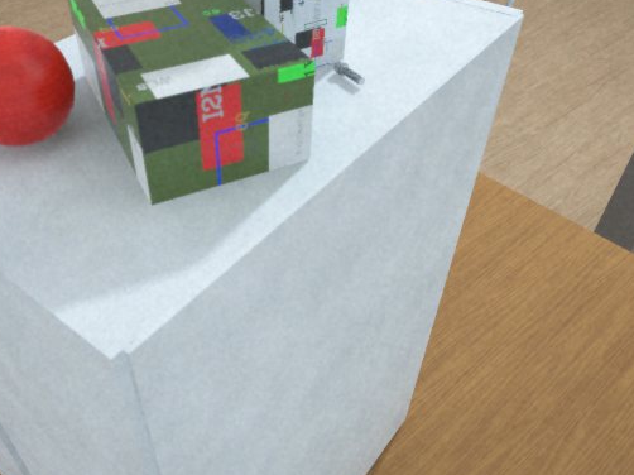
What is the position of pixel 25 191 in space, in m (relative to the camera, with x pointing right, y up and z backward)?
(-0.165, 0.026, -0.325)

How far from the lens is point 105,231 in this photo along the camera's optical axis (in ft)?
0.998

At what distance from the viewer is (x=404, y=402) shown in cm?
87.6

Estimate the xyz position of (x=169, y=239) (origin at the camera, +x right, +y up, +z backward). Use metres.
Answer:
(-0.076, -0.001, -0.303)

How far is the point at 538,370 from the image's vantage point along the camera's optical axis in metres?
1.032

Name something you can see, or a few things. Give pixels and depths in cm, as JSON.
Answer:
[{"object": "box", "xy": [192, 80], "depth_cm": 29.7}]

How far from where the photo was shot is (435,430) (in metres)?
0.938

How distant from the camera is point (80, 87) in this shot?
0.410 meters

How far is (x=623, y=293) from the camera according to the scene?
1.171m

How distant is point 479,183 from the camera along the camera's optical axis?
1393 mm

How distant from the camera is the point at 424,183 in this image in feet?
1.628
